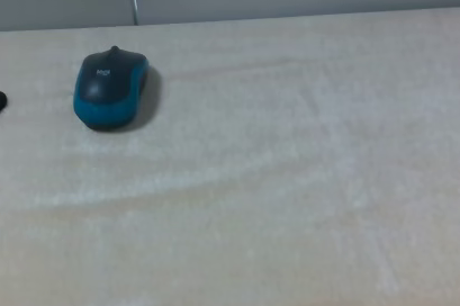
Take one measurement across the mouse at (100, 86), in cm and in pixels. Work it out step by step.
Real span ≈ 5.3 cm
Edge pixels: (77, 80), (140, 97)
Span in the image = √((140 - 77)² + (97 - 80)²) = 65 px
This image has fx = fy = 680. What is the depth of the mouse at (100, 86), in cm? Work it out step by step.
Depth = focal length · real span / span in the image = 680 · 5.3 / 65 = 55.4 cm
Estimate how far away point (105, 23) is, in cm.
67.7
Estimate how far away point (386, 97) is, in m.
0.564
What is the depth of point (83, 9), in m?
0.667
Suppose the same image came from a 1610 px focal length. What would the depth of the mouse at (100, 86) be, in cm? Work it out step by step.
Depth = focal length · real span / span in the image = 1610 · 5.3 / 65 = 131.3 cm
